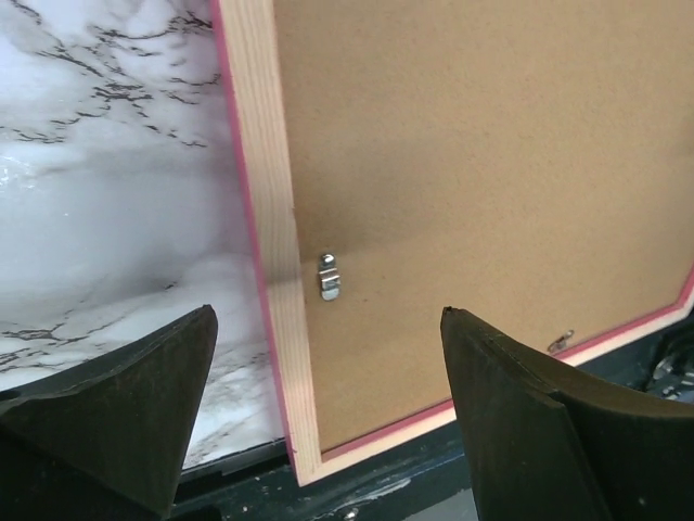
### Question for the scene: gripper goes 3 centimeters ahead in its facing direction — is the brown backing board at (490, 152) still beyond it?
Yes.

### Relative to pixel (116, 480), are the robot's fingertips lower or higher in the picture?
Higher.

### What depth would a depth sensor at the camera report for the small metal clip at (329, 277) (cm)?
19

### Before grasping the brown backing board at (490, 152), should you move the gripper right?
Yes.

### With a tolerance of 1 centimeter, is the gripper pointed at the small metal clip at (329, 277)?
No.

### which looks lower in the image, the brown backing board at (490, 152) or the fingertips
The fingertips.

